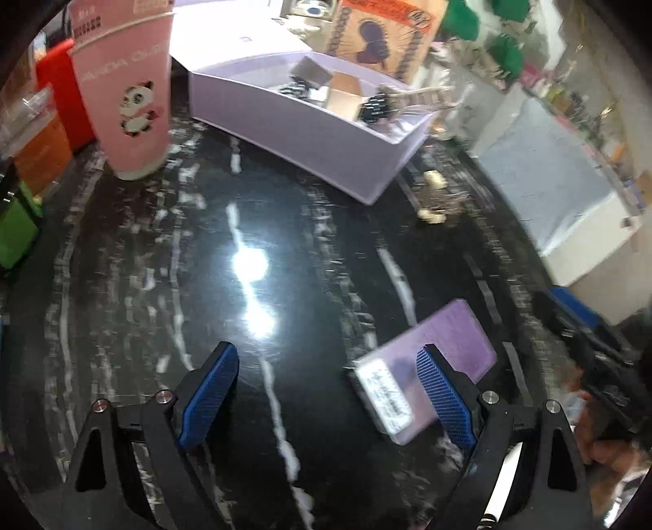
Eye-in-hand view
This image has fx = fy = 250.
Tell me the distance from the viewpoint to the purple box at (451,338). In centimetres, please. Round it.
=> 13 centimetres.
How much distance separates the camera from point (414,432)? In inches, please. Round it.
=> 4 inches.
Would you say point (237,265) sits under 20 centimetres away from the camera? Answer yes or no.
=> Yes.
